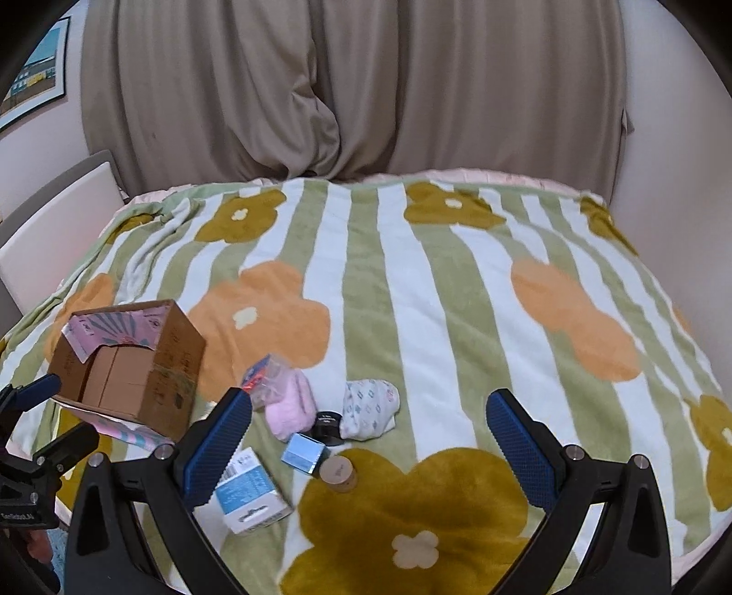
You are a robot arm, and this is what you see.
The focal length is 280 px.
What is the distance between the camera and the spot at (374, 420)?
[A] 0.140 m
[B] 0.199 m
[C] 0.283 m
C
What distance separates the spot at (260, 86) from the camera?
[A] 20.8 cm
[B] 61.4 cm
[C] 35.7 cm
B
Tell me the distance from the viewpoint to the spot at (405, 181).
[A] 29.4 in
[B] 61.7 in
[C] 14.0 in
A
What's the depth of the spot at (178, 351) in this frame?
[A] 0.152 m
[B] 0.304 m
B
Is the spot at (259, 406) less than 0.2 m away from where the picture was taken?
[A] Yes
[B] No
B
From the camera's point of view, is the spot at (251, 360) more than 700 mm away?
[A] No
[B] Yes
A
